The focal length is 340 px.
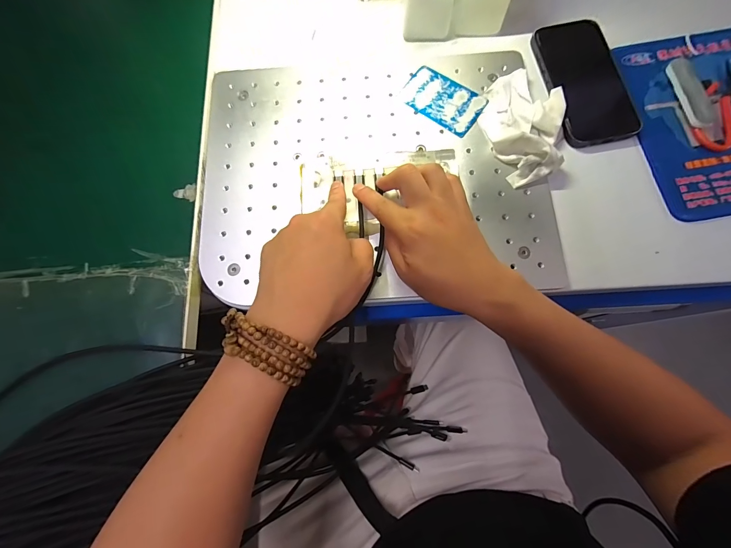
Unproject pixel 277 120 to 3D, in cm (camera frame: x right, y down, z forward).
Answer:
(-9.5, -16.5, 36.1)

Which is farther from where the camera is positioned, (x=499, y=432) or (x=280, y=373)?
(x=499, y=432)

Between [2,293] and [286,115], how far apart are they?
317 mm

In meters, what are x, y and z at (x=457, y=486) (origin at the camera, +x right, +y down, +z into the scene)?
(0.107, 0.248, 0.391)

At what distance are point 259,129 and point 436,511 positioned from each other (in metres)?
0.467

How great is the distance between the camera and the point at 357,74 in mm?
369

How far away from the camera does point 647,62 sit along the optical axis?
1.188ft

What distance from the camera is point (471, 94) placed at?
1.170 feet

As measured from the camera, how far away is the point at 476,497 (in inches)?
14.95

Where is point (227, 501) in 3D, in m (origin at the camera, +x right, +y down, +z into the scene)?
(-0.080, 0.132, 0.195)

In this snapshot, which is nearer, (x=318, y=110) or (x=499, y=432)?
(x=318, y=110)

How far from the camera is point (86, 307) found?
1.019 ft

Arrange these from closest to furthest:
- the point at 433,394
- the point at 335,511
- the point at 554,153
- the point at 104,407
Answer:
the point at 104,407
the point at 554,153
the point at 335,511
the point at 433,394

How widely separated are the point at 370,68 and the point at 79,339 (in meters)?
0.397

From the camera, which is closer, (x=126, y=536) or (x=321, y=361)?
(x=126, y=536)

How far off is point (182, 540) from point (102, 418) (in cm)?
13.2

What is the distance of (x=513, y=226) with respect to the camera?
12.62 inches

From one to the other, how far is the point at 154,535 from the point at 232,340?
0.105 meters

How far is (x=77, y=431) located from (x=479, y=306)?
31.8cm

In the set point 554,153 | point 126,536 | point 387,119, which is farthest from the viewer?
point 387,119

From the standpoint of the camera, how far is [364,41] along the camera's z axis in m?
0.386

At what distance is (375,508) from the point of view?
1.261 feet

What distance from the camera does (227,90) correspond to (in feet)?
1.209
